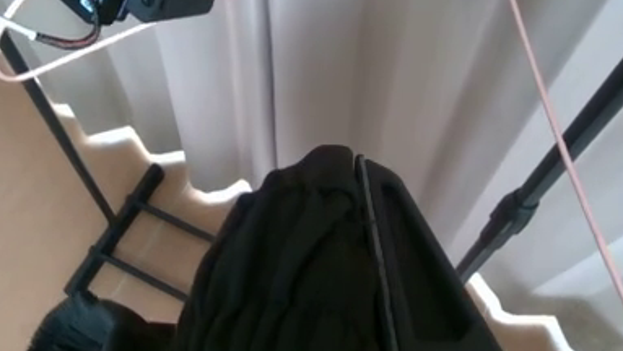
Query: What's the range from the camera to the surface at (153, 208), in cm?
Result: 139.1 cm.
Query: What's the range from the camera to the surface at (479, 5), in cm?
Result: 66.5 cm.
Query: What's the range from the camera to the surface at (46, 17), in cm?
Result: 112.9 cm.
Query: What's the range from the camera to the surface at (38, 203), in cm?
Result: 140.3 cm.
Query: What's the range from the camera to the surface at (121, 91), in cm?
Result: 131.8 cm.
